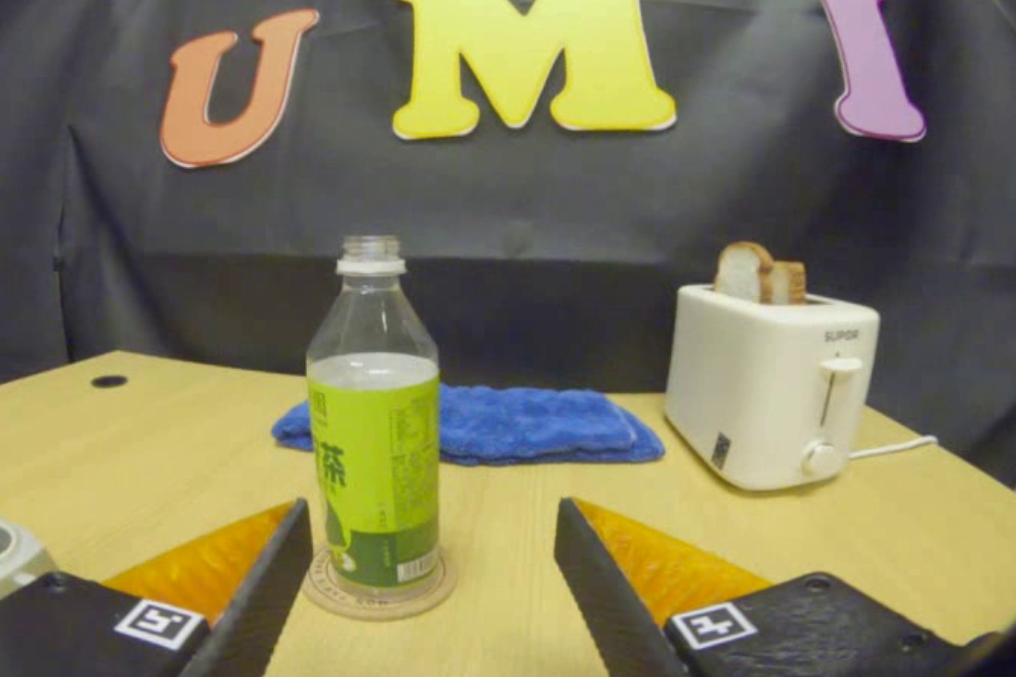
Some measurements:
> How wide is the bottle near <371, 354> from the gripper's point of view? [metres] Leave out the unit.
0.059
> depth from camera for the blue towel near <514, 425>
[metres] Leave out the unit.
0.452
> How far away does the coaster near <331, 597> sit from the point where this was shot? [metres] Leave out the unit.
0.219
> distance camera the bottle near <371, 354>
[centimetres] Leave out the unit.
21.4
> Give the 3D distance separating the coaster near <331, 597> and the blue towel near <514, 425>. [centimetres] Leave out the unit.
27.2
